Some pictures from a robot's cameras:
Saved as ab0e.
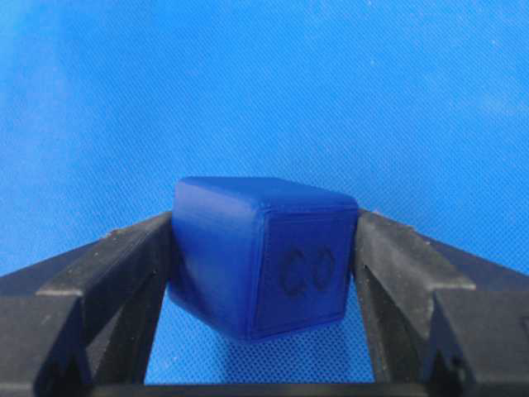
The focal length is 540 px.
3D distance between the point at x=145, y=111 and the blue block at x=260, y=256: 104 millimeters
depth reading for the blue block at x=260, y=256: 123 millimeters
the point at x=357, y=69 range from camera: 205 millimeters
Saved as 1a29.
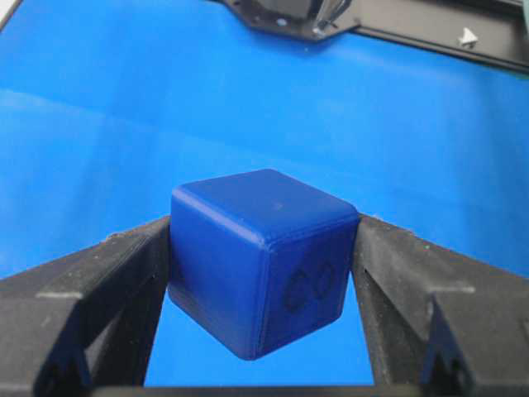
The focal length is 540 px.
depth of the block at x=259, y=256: 124 millimeters
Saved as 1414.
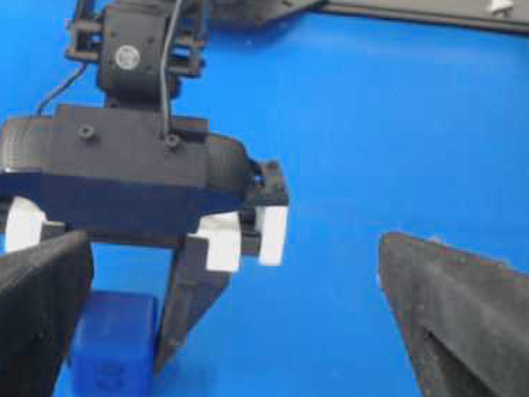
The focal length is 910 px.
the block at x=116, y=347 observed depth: 419 millimeters
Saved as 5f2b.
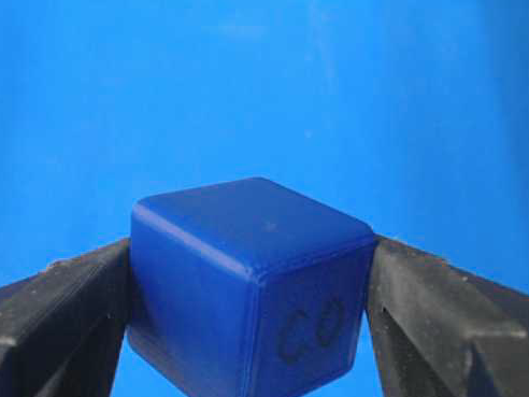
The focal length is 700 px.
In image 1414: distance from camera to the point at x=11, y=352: 119 millimeters
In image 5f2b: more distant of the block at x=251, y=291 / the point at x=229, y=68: the point at x=229, y=68
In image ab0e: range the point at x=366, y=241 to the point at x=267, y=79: 97 millimeters
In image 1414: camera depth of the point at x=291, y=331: 510 millimeters
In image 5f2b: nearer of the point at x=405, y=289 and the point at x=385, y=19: the point at x=405, y=289
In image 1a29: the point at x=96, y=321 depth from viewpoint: 100 millimeters
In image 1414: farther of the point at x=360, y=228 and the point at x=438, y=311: the point at x=360, y=228
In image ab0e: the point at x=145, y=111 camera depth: 205 millimeters
